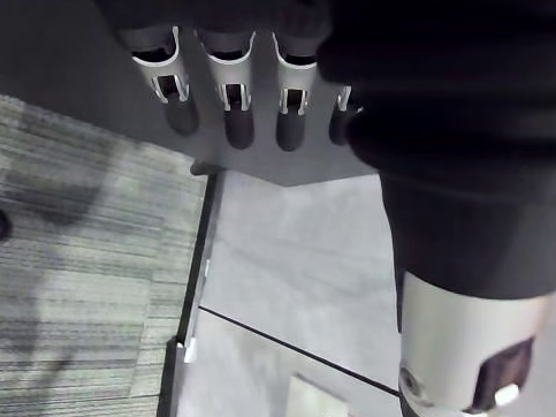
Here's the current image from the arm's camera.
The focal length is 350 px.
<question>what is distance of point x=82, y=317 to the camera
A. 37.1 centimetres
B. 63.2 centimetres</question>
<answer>B. 63.2 centimetres</answer>
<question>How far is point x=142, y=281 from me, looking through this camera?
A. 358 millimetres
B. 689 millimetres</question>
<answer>B. 689 millimetres</answer>
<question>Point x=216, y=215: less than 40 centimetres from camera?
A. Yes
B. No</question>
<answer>B. No</answer>
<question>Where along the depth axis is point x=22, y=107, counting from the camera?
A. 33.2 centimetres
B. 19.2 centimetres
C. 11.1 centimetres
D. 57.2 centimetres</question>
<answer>D. 57.2 centimetres</answer>
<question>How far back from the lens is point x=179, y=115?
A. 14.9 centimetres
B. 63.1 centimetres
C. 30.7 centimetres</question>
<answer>A. 14.9 centimetres</answer>
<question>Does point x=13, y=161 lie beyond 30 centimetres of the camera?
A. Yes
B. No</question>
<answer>A. Yes</answer>
